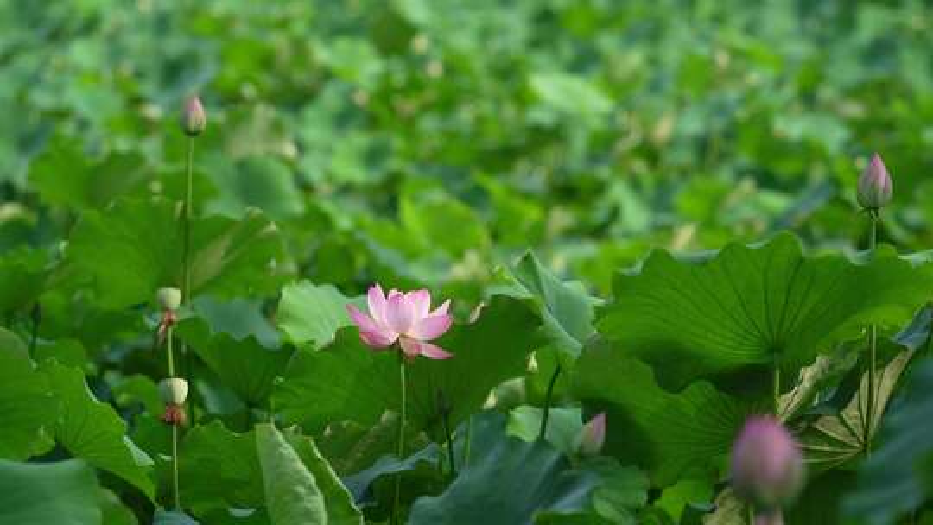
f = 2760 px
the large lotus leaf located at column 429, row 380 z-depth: 4.87 metres
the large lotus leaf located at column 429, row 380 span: 0.46 metres
